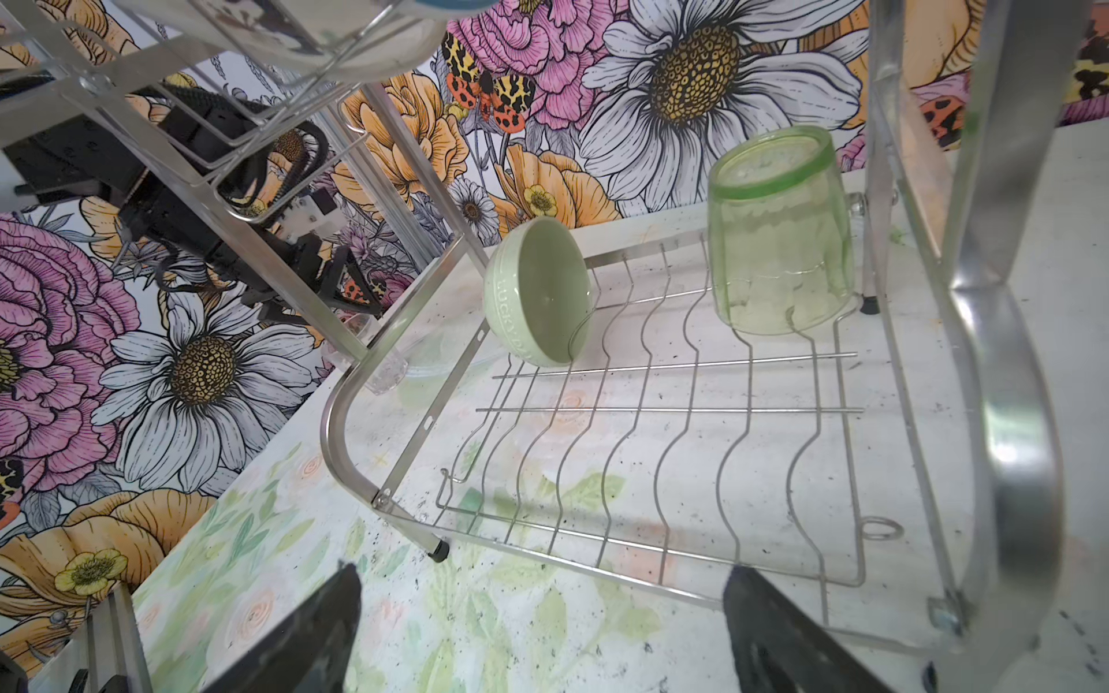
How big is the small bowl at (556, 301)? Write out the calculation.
Real size ≈ 11.1 cm
Edge pixels: (535, 365), (540, 217)
Apparent size = √((540 − 535)² + (365 − 217)²) = 148 px
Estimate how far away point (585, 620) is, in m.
0.24
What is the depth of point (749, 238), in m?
0.22
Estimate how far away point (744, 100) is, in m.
0.43
